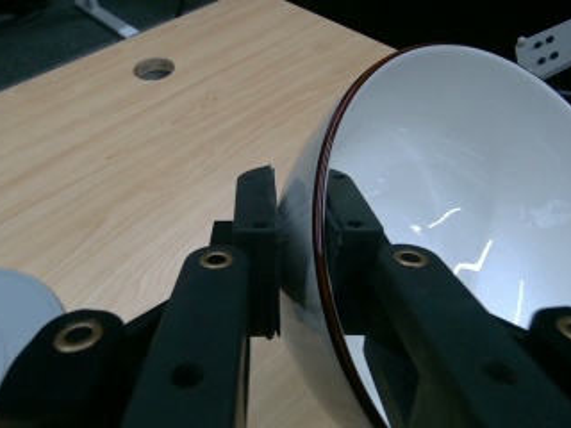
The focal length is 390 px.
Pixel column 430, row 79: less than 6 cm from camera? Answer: Nope
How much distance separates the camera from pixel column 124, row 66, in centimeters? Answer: Roughly 46.4 cm
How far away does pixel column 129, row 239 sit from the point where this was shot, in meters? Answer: Roughly 0.312 m
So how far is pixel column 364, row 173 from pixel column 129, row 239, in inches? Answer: Roughly 8.7 in
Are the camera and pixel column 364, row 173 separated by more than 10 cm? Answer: Yep
